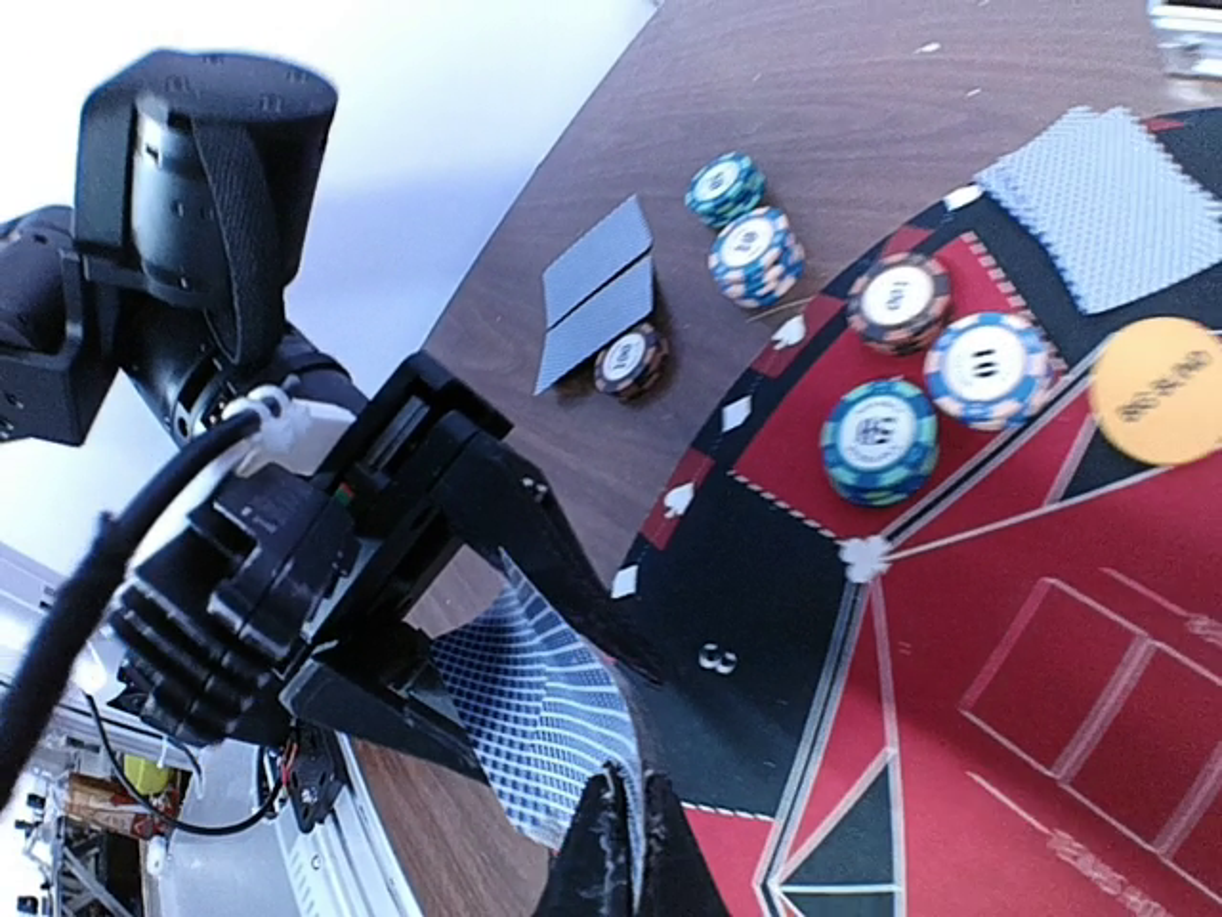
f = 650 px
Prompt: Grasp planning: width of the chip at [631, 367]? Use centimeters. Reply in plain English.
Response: 3.9 cm, roughly.

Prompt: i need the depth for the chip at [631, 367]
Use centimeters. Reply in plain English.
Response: Somewhere near 31.2 cm.

